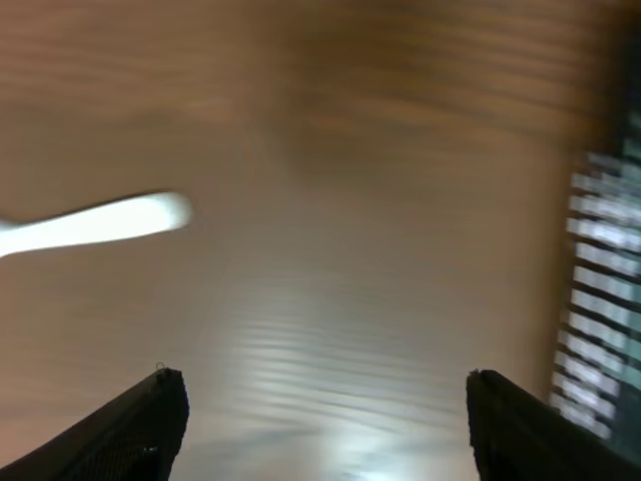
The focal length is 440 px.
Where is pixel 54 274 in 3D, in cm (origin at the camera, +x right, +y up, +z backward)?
(-16.1, -2.1, -26.0)

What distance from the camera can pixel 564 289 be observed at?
10.17 inches

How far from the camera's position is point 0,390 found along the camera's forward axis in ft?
0.875

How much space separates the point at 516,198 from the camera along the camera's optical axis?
0.254 metres

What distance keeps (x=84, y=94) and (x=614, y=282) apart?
1.084 ft

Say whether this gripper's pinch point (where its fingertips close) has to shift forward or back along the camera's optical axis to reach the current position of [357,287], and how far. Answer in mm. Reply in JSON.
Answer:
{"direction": "forward", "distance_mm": 164}

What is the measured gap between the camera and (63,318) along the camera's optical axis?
10.34 inches

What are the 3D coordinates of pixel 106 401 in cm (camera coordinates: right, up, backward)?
(-13.3, -10.0, -26.7)

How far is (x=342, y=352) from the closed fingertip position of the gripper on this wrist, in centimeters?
17.1

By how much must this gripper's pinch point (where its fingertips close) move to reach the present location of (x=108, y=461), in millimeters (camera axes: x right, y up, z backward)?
(-31, 1, 31)

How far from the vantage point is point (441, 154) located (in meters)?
0.252

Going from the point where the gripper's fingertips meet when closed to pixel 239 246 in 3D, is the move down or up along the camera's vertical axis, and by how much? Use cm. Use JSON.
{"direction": "up", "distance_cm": 3.0}

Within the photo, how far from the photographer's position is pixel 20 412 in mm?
268

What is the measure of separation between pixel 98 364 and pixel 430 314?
205 mm

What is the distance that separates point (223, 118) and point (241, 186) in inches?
1.59

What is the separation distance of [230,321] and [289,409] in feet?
0.214

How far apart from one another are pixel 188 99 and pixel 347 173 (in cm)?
10.2

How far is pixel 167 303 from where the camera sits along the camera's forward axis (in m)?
0.261

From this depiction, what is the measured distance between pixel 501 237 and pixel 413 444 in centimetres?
13.8

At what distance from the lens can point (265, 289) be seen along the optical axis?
260 millimetres

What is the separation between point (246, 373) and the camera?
0.867 ft

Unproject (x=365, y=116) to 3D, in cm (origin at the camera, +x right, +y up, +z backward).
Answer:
(2.6, 7.1, -25.1)
